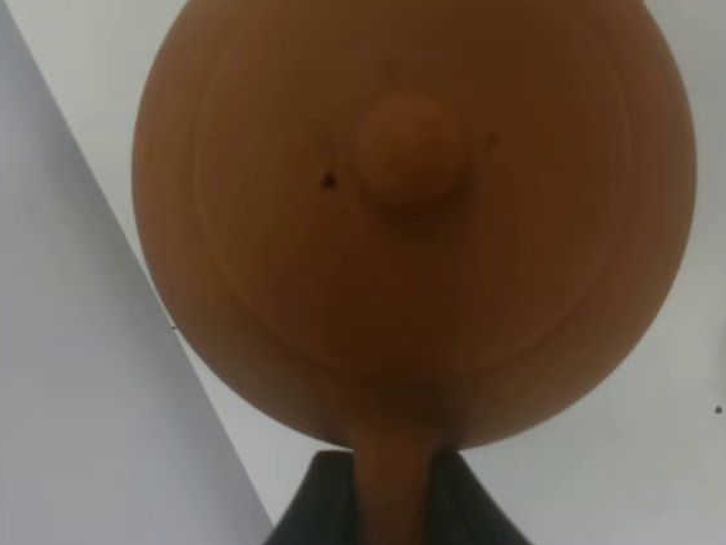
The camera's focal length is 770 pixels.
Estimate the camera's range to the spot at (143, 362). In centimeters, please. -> From the viewpoint of this photo, the spot at (143, 362) is 30.4 centimeters away.
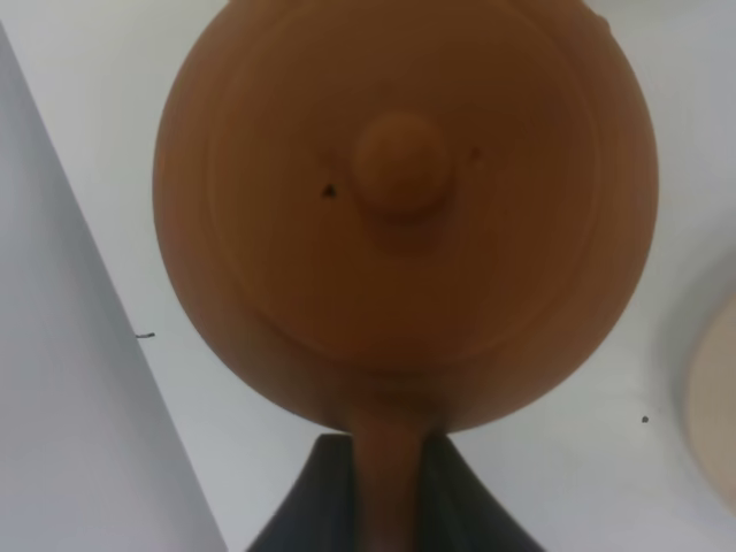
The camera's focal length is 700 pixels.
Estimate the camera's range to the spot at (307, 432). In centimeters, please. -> From the viewpoint of this photo, the spot at (307, 432) is 26.4 centimeters away.
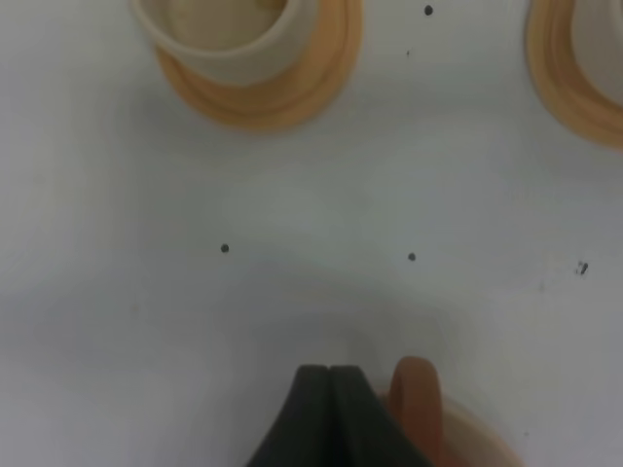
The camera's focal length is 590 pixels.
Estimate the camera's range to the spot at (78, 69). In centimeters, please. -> From the viewpoint of this photo, the spot at (78, 69) is 21.5 centimeters away.
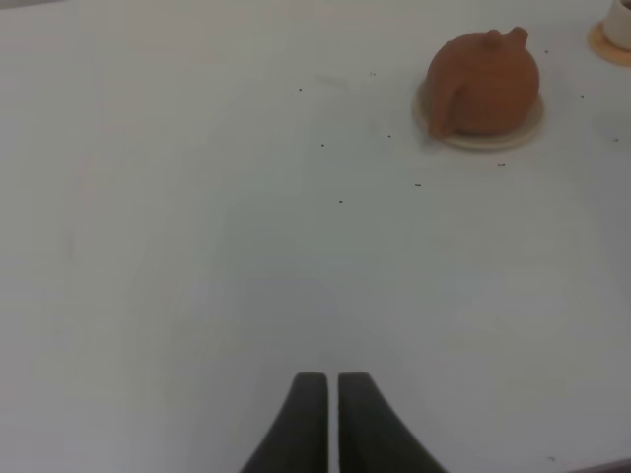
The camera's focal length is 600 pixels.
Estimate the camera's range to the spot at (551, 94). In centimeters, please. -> From the viewpoint of this photo, the spot at (551, 94) is 53.2 centimeters away.
